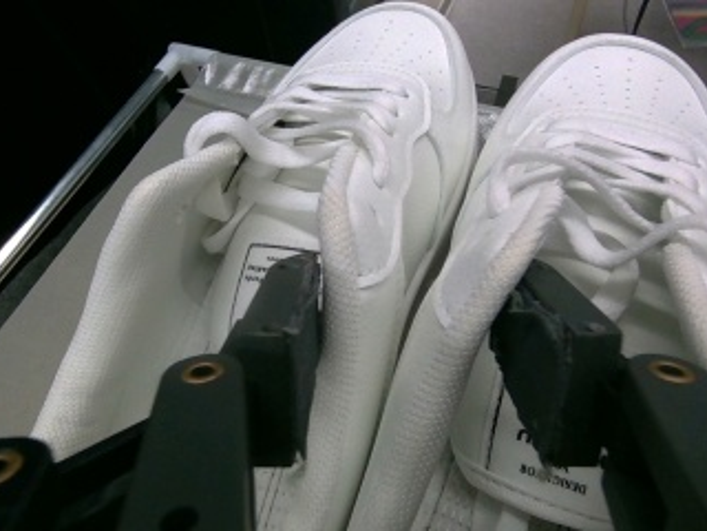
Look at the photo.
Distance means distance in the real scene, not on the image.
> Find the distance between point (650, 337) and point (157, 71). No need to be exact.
approx. 31 cm
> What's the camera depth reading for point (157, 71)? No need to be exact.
approx. 31 cm
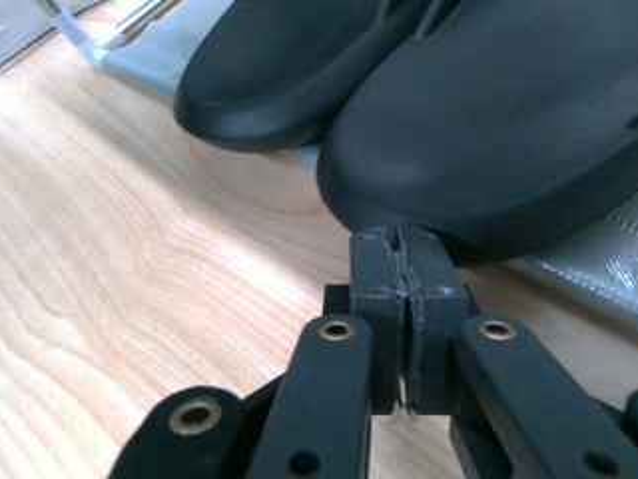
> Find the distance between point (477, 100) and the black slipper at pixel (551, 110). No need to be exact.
approx. 2 cm
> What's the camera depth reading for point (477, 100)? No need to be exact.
approx. 12 cm
